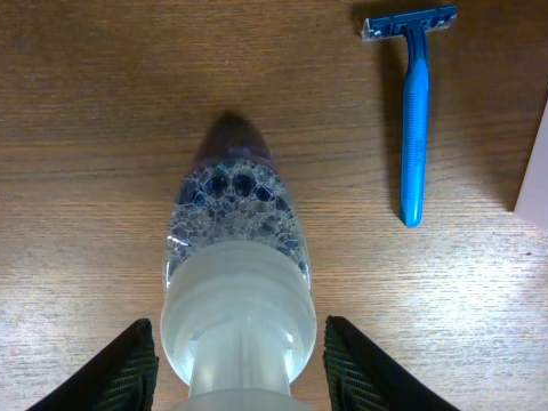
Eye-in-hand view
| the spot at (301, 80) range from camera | 19.7 cm. |
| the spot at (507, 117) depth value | 21.4 cm. |
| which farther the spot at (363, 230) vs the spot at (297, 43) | The spot at (363, 230). |
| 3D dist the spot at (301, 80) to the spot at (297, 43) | 1.8 cm. |
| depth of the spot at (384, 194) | 22.2 cm. |
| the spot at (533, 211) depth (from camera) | 21.7 cm. |
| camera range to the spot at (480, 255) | 24.2 cm. |
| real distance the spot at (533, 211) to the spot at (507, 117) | 5.5 cm. |
